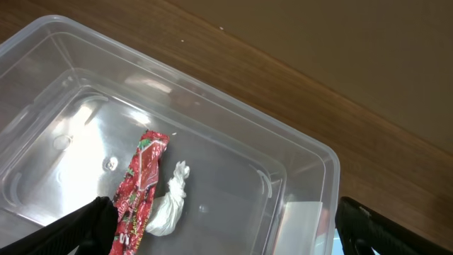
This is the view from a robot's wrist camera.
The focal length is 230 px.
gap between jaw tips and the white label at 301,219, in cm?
17.4 cm
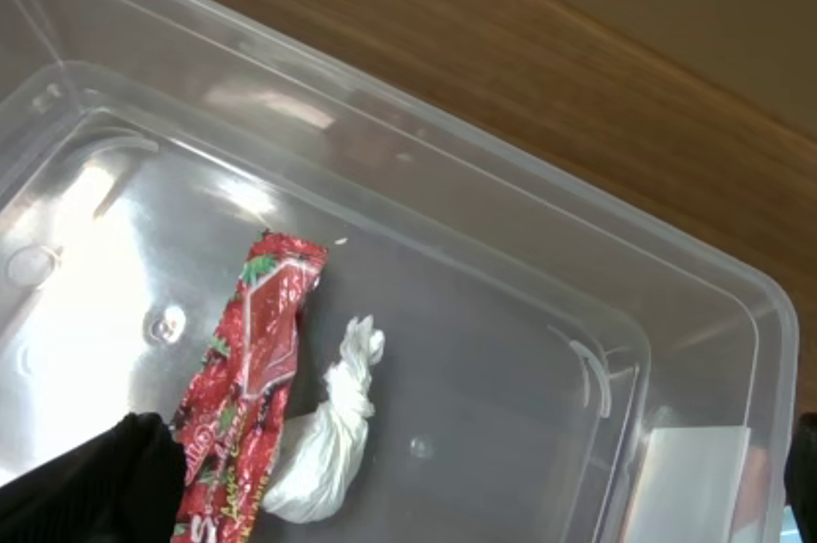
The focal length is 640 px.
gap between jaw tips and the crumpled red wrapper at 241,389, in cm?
17.9 cm
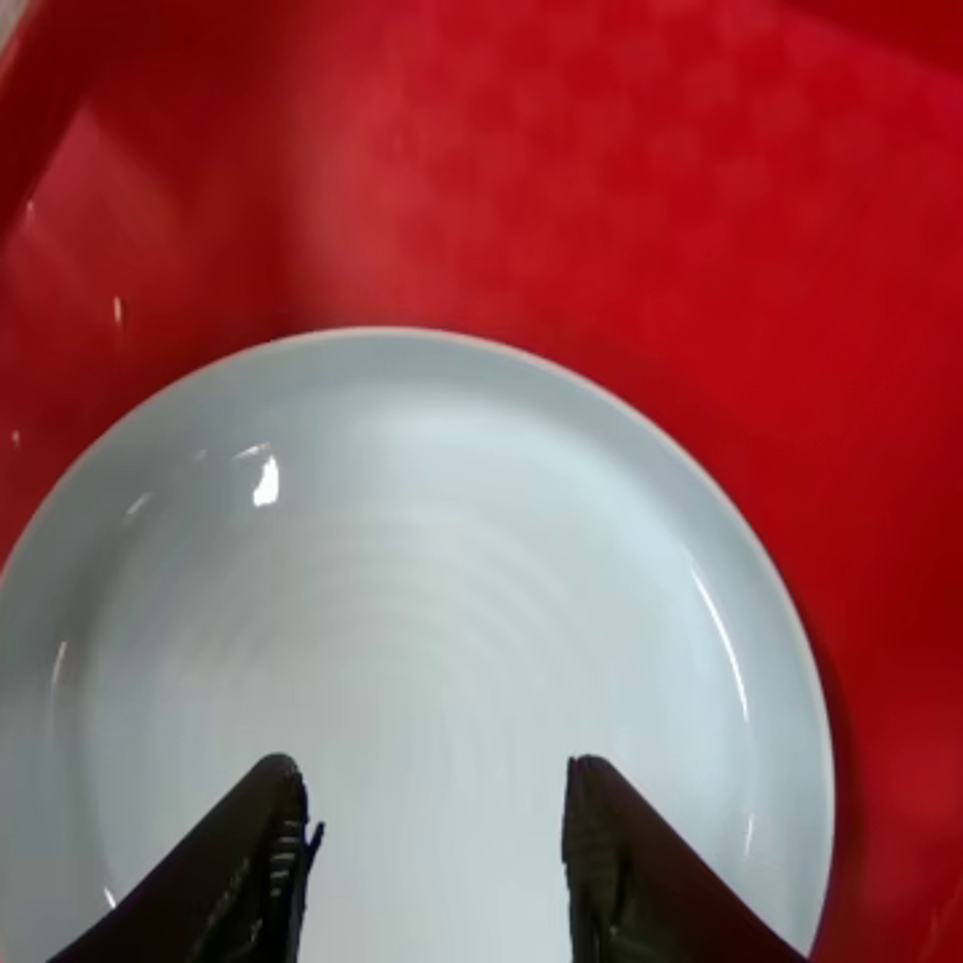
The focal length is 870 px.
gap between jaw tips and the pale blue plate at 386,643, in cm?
10.7 cm
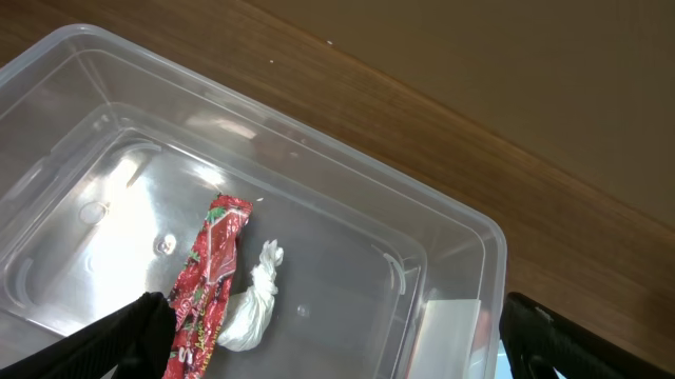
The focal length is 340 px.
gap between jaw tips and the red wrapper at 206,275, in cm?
18.0 cm
